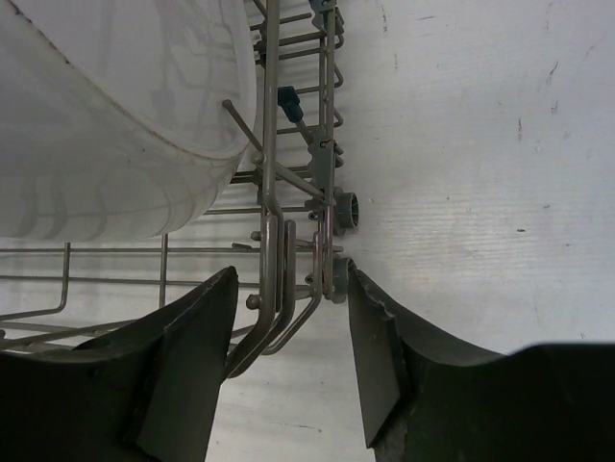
### Given pixel [213, 261] and pixel [59, 157], return the one closer to the camera.
pixel [59, 157]

### Given pixel [521, 273] and pixel [171, 260], return the one closer to the camera.
pixel [521, 273]

### Tell me the distance between the camera and pixel [474, 263]. Round it.
0.26 m

### How far off is pixel [545, 38] from whoever took this picture? Round it.
0.26 m

